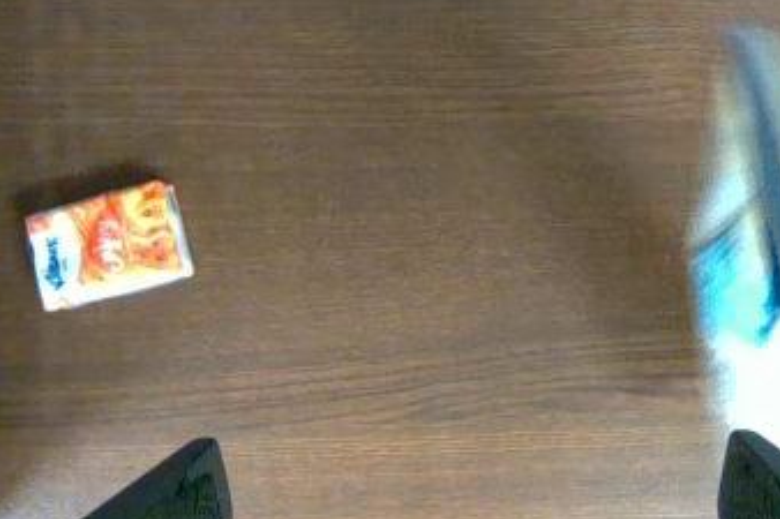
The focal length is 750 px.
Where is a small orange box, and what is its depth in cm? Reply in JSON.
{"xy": [111, 252], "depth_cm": 39.3}
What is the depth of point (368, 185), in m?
0.431
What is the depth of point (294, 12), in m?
0.435
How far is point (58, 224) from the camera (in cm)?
39.6
